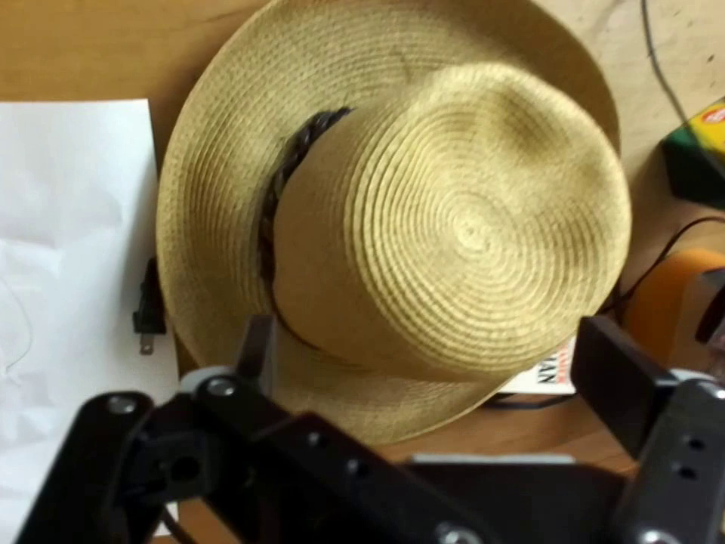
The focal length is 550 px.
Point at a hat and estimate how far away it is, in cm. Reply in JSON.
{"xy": [393, 208], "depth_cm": 24.4}
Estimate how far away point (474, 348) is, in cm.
25.3
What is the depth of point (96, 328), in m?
0.330
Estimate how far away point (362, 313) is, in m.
0.247
